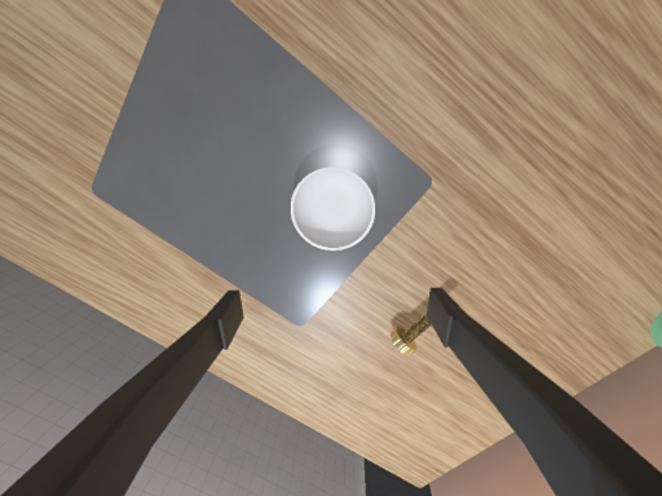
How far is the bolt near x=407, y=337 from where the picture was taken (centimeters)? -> about 34.6cm
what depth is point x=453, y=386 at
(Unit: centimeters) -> about 40.6cm
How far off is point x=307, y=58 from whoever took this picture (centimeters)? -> about 25.9cm
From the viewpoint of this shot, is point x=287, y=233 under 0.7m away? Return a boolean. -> true
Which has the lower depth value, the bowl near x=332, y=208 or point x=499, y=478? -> the bowl near x=332, y=208
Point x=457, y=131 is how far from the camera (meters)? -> about 0.275m
